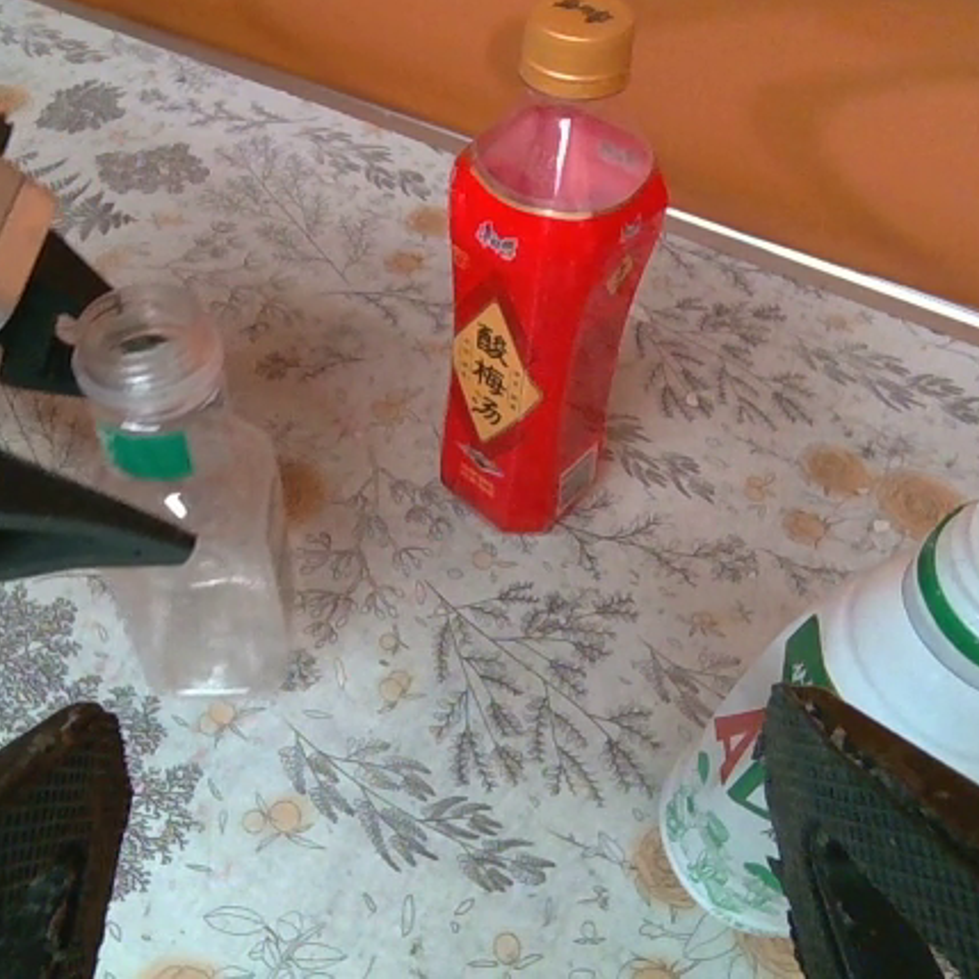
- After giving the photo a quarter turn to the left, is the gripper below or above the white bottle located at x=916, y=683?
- below
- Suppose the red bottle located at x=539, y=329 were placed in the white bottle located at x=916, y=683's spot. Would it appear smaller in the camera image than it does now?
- no
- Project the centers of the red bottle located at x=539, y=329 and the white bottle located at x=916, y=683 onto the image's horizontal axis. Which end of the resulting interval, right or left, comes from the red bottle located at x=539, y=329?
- left
